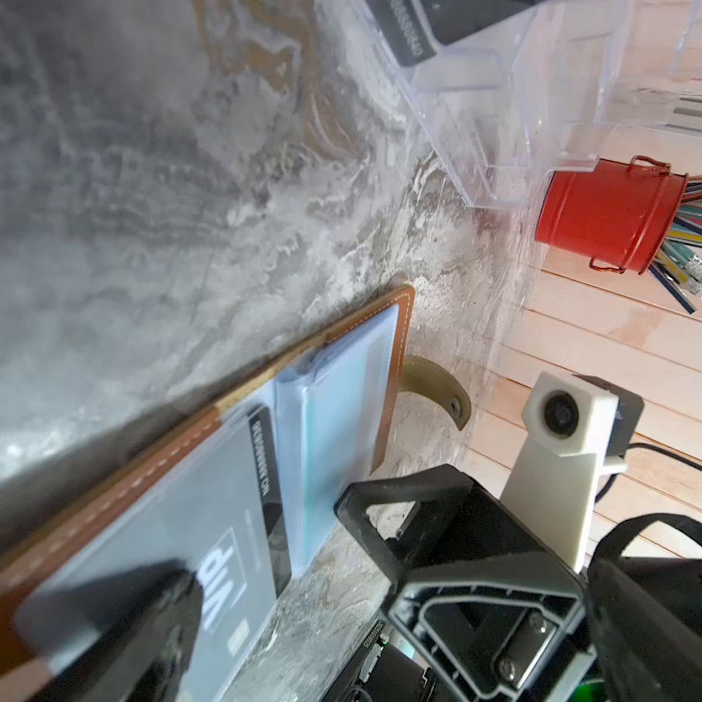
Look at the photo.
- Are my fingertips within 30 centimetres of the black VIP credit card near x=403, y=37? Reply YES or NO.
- YES
